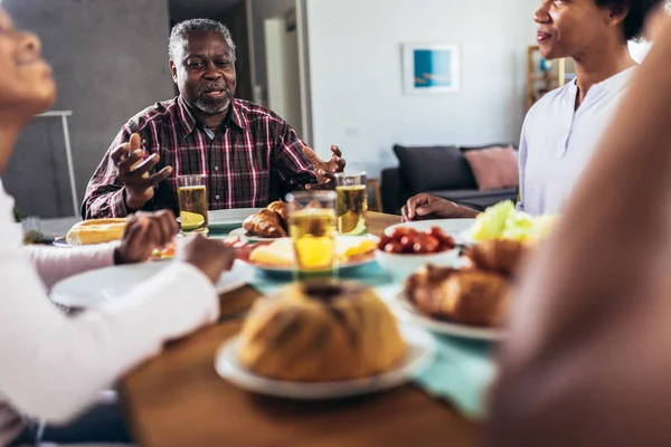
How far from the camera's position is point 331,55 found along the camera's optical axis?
6.12 metres

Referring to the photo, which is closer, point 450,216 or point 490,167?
point 450,216

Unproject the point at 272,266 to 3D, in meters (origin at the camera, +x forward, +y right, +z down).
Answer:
(1.24, -0.13, 0.09)

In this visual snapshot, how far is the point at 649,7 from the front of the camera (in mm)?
1901

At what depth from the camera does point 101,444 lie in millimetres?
1055

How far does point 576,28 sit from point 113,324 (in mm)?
1693

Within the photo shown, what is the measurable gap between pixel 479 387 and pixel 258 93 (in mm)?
7068

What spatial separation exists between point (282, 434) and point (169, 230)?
28.9 inches

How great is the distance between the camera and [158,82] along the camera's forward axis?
6.64m

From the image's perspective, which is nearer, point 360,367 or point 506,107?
point 360,367

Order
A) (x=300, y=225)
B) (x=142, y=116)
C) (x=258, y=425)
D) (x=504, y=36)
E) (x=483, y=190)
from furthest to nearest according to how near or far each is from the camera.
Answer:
(x=504, y=36)
(x=483, y=190)
(x=142, y=116)
(x=300, y=225)
(x=258, y=425)

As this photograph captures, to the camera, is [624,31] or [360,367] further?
[624,31]

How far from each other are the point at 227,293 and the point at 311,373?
20.4 inches

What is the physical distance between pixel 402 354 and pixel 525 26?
6.71 metres

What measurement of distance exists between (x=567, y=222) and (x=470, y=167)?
573 cm

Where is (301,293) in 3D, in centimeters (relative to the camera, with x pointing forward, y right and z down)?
(72, -4, 8)

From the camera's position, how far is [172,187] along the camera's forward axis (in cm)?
256

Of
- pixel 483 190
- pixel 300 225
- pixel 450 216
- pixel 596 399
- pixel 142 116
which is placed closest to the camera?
pixel 596 399

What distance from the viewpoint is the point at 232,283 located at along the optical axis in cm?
112

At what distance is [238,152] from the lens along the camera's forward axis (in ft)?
9.12

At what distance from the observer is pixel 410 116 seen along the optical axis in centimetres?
648

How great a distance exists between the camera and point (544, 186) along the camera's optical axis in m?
2.05

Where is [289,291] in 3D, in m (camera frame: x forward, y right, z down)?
(0.72, -0.05, 0.08)
